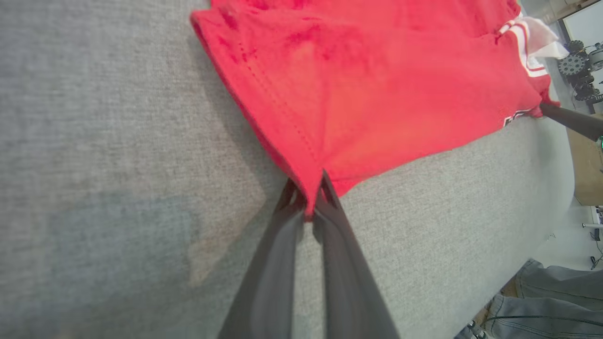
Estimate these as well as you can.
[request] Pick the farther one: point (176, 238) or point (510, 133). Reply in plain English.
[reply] Checking point (176, 238) against point (510, 133), the farther from the camera turns out to be point (510, 133).
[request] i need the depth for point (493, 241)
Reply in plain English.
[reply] Looking through the camera, point (493, 241) is about 201 millimeters away.
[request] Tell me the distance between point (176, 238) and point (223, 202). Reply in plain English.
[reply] Between point (176, 238) and point (223, 202), the distance is 20 millimeters.
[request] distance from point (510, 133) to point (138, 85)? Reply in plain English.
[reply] Point (138, 85) lies at a distance from point (510, 133) of about 317 millimeters.
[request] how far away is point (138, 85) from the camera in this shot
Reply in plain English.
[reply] The distance between the camera and point (138, 85) comes out to 81 millimeters.
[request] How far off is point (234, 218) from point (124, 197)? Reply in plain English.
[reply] Measured point to point, point (124, 197) and point (234, 218) are 38 millimeters apart.
